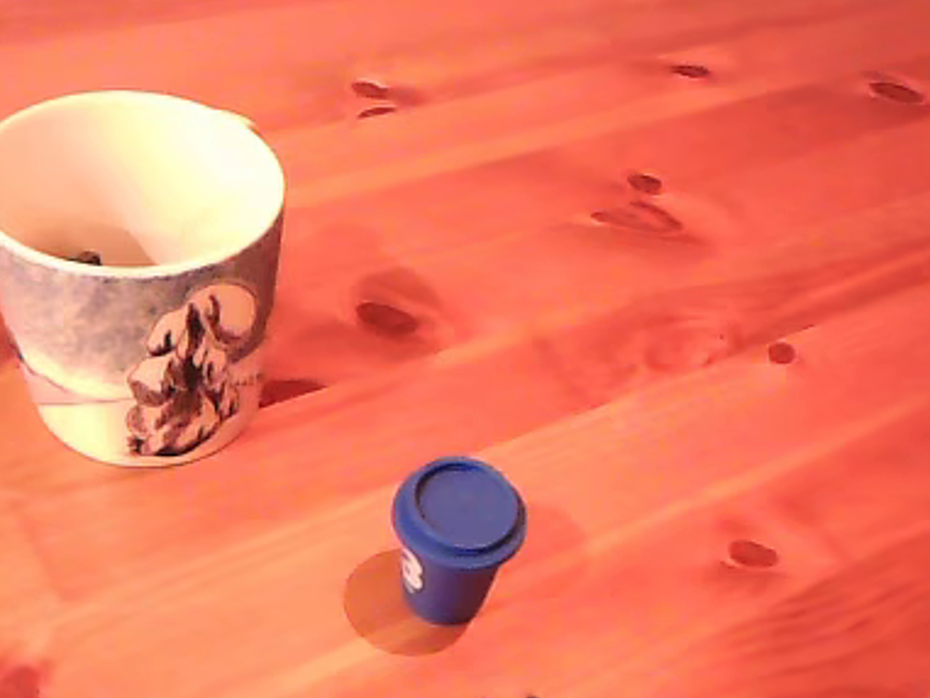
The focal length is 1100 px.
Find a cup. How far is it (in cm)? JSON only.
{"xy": [125, 206], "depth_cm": 34.3}
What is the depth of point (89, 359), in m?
0.298
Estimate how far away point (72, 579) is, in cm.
30.9
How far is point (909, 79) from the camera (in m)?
0.574
